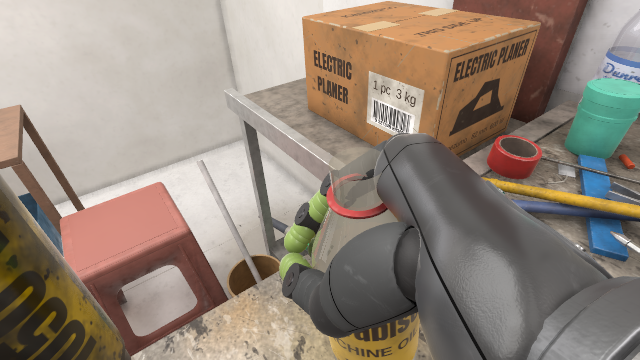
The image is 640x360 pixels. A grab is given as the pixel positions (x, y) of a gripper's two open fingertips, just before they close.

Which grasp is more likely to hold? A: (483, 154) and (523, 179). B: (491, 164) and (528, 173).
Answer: A

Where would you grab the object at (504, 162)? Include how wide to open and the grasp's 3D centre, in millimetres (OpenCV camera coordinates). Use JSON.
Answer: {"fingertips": [[480, 154], [545, 171]], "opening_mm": 75, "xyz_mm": [243, -22, 418]}

